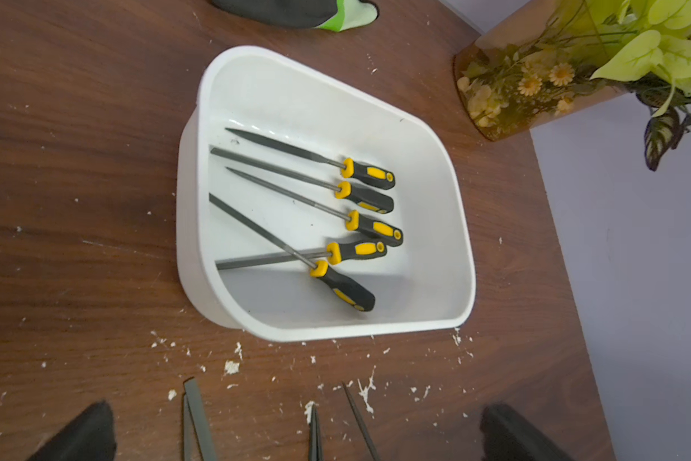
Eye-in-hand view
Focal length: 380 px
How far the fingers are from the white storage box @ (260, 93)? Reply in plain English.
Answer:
About 205 mm from the white storage box.
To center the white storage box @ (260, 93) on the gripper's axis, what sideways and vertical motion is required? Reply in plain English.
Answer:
Move the gripper 22 mm left and 30 mm up.
